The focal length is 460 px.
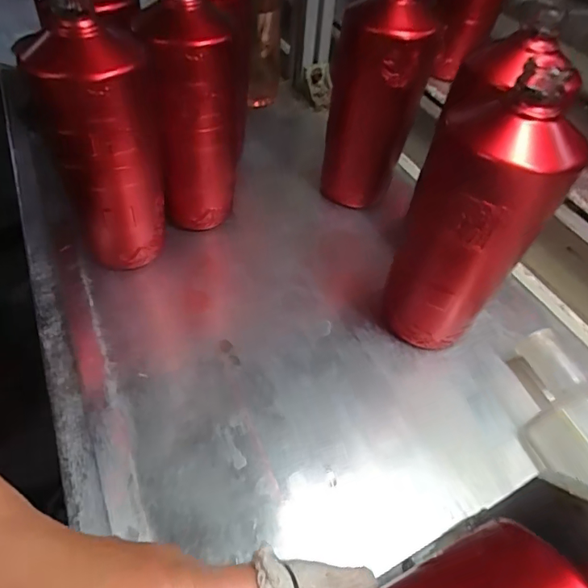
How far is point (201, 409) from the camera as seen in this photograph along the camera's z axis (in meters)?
0.334

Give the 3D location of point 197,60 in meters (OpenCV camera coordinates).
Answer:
(-0.070, -0.168, 0.324)

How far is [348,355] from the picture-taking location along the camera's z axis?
0.389 meters

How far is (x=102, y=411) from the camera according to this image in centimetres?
32.0

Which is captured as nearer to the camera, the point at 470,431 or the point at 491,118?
the point at 491,118

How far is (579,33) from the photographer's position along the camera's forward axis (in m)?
0.814

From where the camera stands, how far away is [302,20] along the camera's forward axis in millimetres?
671

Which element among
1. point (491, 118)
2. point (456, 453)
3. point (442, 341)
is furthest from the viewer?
point (442, 341)

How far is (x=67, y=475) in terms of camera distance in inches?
11.26

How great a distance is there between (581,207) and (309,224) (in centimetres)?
27.7

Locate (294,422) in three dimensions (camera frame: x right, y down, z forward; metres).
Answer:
(0.000, 0.093, 0.337)

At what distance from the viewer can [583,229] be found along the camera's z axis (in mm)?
457

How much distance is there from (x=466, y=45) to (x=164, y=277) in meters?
0.569

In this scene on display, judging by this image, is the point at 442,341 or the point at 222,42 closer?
the point at 222,42

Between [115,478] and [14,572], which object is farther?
[115,478]

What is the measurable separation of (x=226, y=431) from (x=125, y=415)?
7.3 centimetres

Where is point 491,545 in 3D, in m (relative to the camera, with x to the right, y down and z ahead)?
(0.078, 0.100, 0.189)

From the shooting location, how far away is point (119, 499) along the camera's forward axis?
28.2 centimetres

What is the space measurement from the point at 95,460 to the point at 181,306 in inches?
5.62

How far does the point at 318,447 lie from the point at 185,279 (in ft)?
0.610

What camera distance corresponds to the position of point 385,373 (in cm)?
37.7

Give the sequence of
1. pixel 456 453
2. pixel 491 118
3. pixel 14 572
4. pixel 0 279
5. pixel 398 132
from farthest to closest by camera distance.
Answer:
pixel 0 279 → pixel 398 132 → pixel 456 453 → pixel 491 118 → pixel 14 572

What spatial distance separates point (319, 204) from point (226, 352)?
0.701ft
